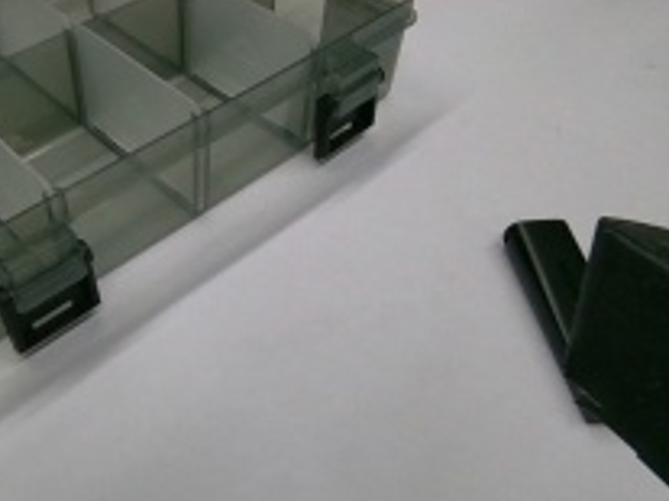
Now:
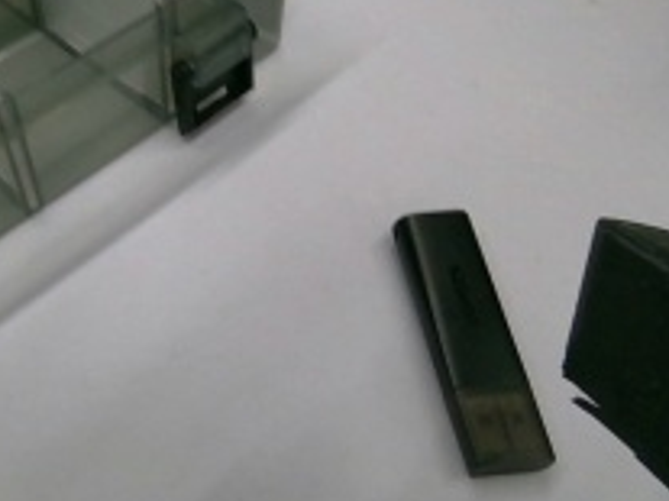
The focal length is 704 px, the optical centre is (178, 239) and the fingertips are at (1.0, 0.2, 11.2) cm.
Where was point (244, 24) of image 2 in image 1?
[376, 69]
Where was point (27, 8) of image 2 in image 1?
[174, 55]
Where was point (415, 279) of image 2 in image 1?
[528, 272]
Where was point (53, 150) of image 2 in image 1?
[216, 164]
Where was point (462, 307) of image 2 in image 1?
[571, 293]
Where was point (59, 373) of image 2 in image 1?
[236, 337]
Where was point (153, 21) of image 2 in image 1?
[308, 61]
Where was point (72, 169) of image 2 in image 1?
[227, 183]
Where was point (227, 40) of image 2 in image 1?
[363, 81]
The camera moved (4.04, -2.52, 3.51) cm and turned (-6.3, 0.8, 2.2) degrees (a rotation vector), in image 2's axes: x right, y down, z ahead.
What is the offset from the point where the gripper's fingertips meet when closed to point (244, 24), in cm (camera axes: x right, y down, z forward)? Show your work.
In image 1: (376, 69)
Lens distortion: small
Without the rotation = (376, 69) rotated by (6.3, -0.8, -2.2) degrees = (364, -22)
Shift in x = 364 - 244 = 120 px
Pixels from centre = 364 - 178 = 186 px
Depth = (focal length · move right - pixels from centre · move ahead) / shift = (704 · 4.04 - 186 · 3.51) / 120 = (2844.16 - 652.86) / 120 = 2191.3 / 120 = 18.3 cm
Right of the camera = (x - centre x) · depth / focal length = (244 - 178) · 18.3 / 704 = 1.7 cm
Down from the camera = (y - centre y) · depth / focal length = (24 - 239) · 18.3 / 704 = -5.6 cm
From the fingertips = (right, down, depth) - fingertips = (1.7, -5.6, 18.3) - (1.0, 0.2, 11.2) = (0.7, -5.8, 7.1) cm
Would the fingertips close on that exact spot? no
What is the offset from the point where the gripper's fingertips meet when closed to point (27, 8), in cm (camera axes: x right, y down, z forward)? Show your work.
In image 1: (174, 55)
Lens distortion: small
Without the rotation = (174, 55) rotated by (6.3, -0.8, -2.2) degrees = (155, -30)
Shift in x = 155 - 27 = 128 px
Pixels from centre = 155 - 178 = -23 px
Depth = (focal length · move right - pixels from centre · move ahead) / shift = (704 · 4.04 - (-23) · 3.51) / 128 = (2844.16 - (-80.73)) / 128 = 2924.89 / 128 = 22.9 cm
Right of the camera = (x - centre x) · depth / focal length = (27 - 178) · 22.9 / 704 = -4.9 cm
Down from the camera = (y - centre y) · depth / focal length = (8 - 239) · 22.9 / 704 = -7.5 cm
From the fingertips = (right, down, depth) - fingertips = (-4.9, -7.5, 22.9) - (1.0, 0.2, 11.2) = (-5.9, -7.7, 11.7) cm
Would the fingertips close on that exact spot? no
